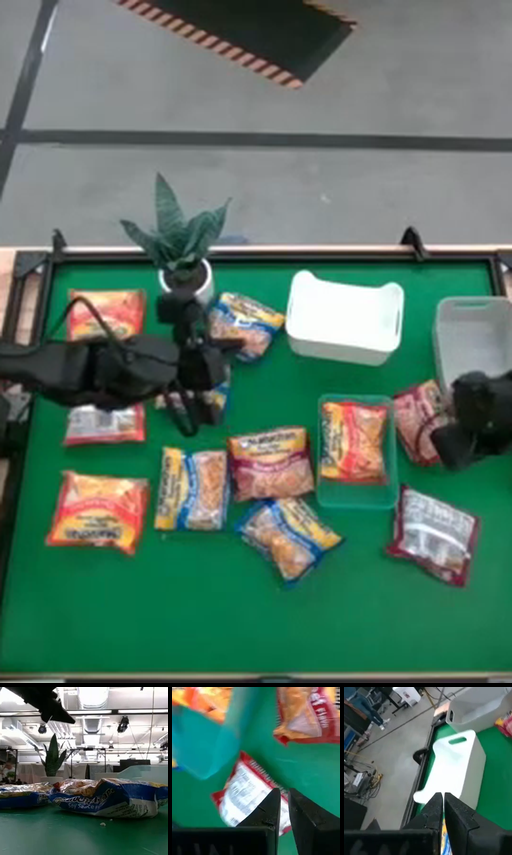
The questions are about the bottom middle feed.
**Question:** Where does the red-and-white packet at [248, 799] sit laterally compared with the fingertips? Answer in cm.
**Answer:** 4.2 centimeters left.

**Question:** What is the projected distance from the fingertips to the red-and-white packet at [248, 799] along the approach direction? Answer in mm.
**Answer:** Approx. 77 millimeters.

